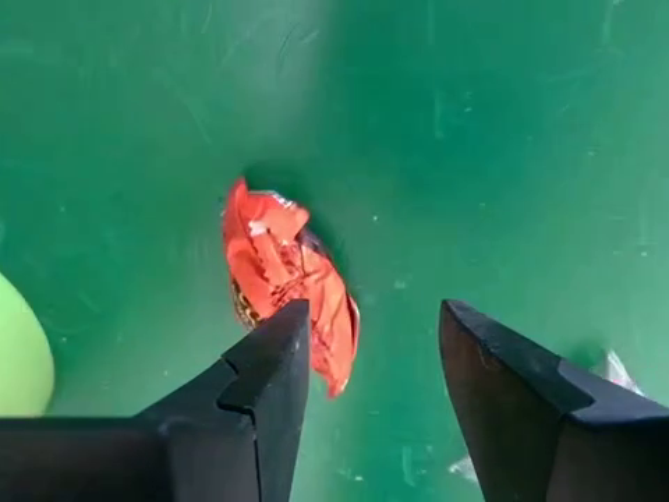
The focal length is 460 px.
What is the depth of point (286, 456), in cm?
7.9
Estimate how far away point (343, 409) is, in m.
0.17
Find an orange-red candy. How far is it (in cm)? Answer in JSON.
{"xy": [283, 276], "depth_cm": 13.1}
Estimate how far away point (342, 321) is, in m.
0.14
